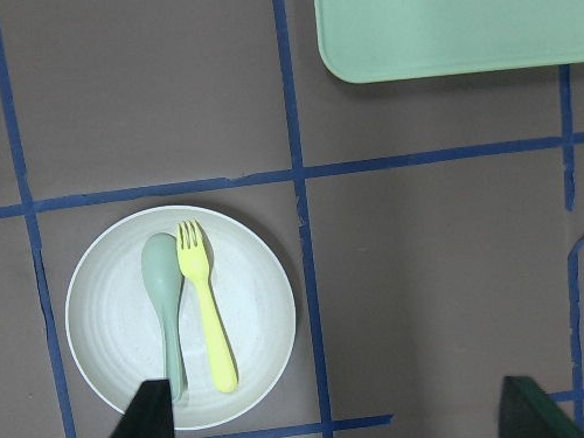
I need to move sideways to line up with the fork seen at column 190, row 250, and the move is 11cm to the left.
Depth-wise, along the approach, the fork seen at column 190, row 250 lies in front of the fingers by 31cm.
